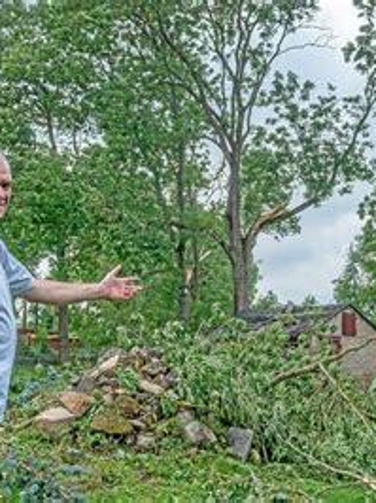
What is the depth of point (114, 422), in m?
6.86
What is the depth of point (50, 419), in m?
6.86
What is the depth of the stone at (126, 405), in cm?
711.3
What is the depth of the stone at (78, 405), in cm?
712.1
